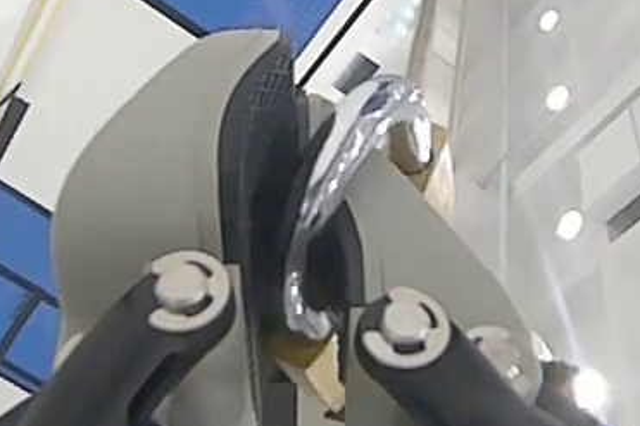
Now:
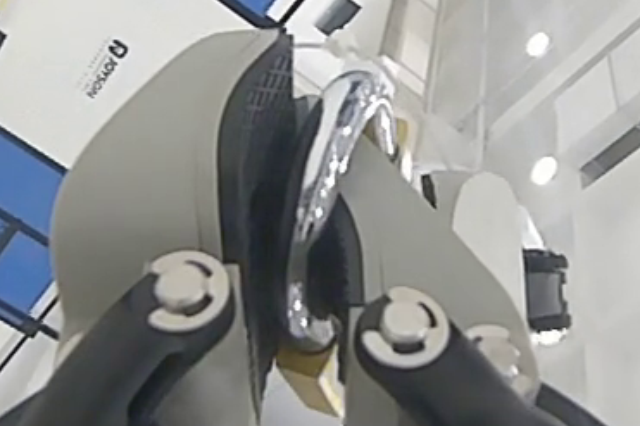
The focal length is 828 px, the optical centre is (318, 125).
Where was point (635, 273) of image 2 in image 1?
out of view
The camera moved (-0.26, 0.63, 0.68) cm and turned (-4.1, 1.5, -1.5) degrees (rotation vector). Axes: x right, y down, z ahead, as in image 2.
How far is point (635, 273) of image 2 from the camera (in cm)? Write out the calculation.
In image 1: out of view, so can't triangulate
Depth ≈ 999.2 cm
